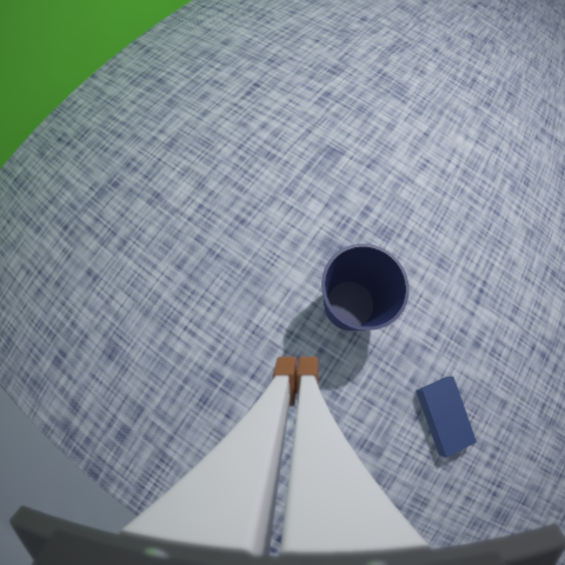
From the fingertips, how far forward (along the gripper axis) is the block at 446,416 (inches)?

7.5 in

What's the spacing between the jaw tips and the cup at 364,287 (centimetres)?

26.8 cm

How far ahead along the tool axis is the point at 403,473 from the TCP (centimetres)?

17.6 cm

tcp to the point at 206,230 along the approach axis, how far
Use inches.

10.8 in

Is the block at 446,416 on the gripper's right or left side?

right

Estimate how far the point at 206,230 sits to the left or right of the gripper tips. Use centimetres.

11.8 cm to the left

